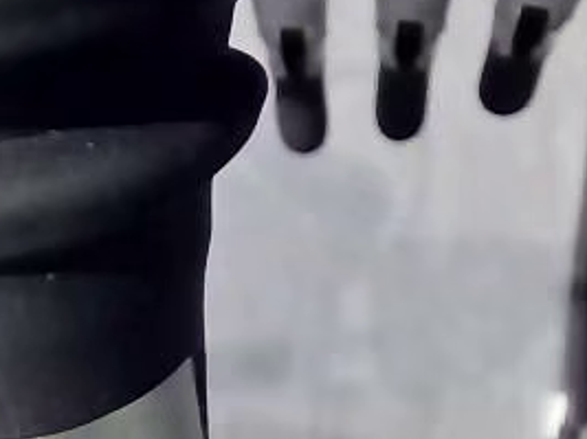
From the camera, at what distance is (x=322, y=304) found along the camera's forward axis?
14.56 inches

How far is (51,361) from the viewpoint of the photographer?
0.215 feet

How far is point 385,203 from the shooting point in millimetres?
404

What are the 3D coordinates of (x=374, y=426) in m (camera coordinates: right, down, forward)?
(0.050, 0.128, 0.413)

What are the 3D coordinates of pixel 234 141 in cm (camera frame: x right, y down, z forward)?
(-0.6, -0.8, 6.6)

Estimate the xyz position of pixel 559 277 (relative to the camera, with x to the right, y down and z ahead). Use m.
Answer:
(0.248, 0.054, 0.600)

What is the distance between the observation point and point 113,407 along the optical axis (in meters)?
0.07

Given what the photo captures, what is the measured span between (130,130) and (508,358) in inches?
20.93

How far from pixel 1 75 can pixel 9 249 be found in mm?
15

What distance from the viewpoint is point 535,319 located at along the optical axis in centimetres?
56.9

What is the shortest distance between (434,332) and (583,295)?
271mm

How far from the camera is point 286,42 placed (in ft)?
0.47

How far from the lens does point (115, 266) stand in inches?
2.53

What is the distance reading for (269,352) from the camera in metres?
0.34

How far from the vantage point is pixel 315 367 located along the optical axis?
1.217 feet

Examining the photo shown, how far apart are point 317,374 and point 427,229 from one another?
0.13 meters
